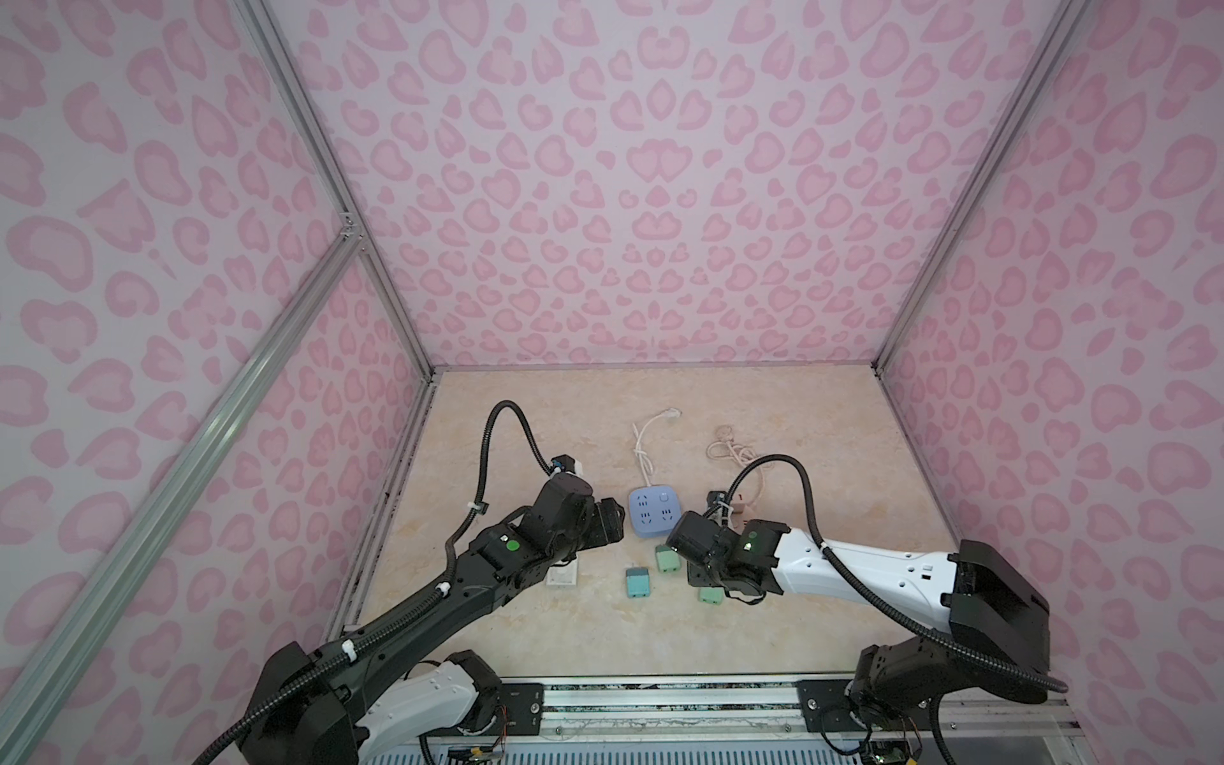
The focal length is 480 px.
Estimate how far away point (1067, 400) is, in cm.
75.7
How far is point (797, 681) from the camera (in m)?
0.776
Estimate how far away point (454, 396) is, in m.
1.191
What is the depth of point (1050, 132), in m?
0.765
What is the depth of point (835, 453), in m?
1.068
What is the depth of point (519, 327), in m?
1.169
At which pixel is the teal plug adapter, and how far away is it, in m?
(639, 581), 0.862 m
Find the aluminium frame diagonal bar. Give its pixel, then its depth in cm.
(145, 523), 53.2 cm
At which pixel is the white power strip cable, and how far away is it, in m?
(671, 413), 1.112 m
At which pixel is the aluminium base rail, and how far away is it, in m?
(696, 714), 0.751 m
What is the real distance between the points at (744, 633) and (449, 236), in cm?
95.8
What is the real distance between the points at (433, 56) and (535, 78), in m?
0.162
